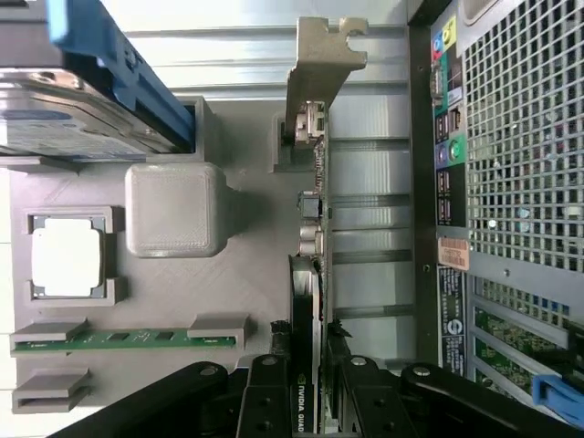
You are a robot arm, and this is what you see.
> What's the depth of the gpu at (309, 229) in this frame in cm?
15.2 centimeters
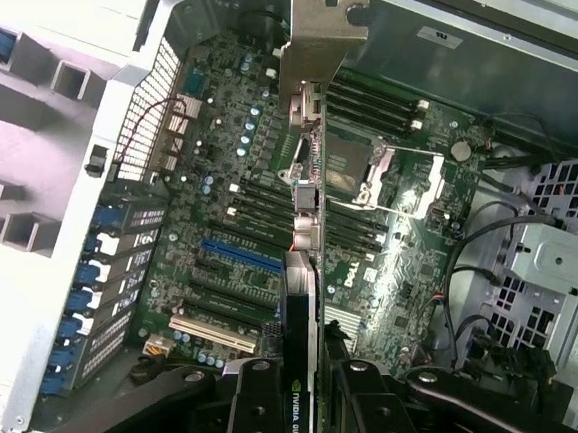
> What's the depth of pixel (44, 300) in this frame in cm?
23.6 centimeters
